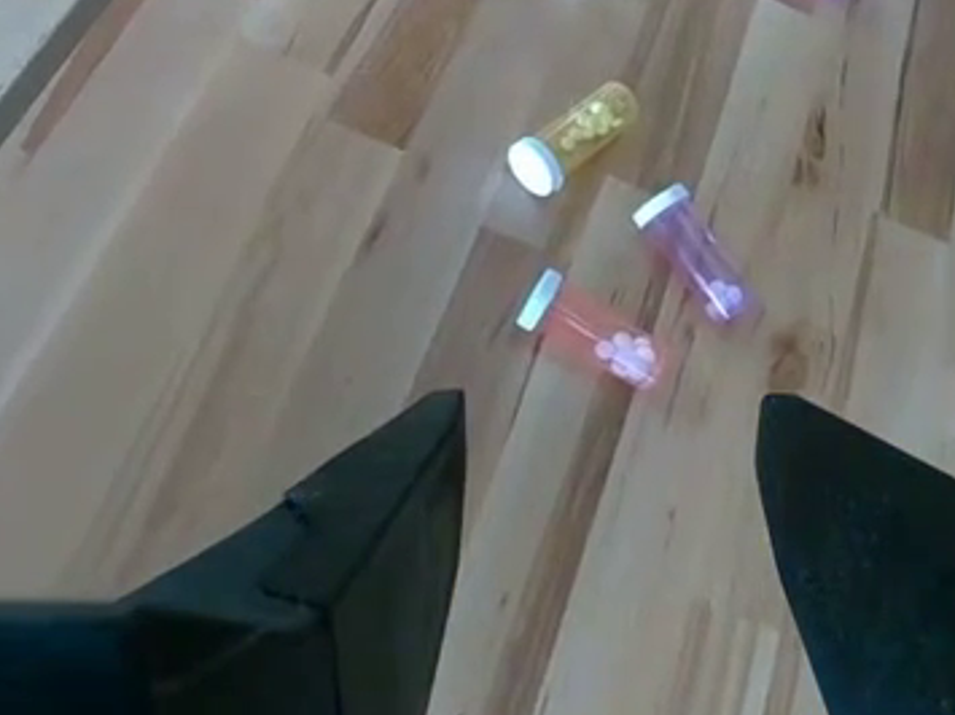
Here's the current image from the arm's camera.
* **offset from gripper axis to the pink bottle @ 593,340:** right: 0.3 inches; down: 3.7 inches
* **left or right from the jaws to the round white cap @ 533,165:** left
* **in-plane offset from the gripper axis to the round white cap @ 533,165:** left: 0.7 inches; down: 1.0 inches
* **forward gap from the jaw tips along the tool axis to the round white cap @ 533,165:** 11.1 inches
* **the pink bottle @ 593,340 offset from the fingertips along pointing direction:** 9.8 inches
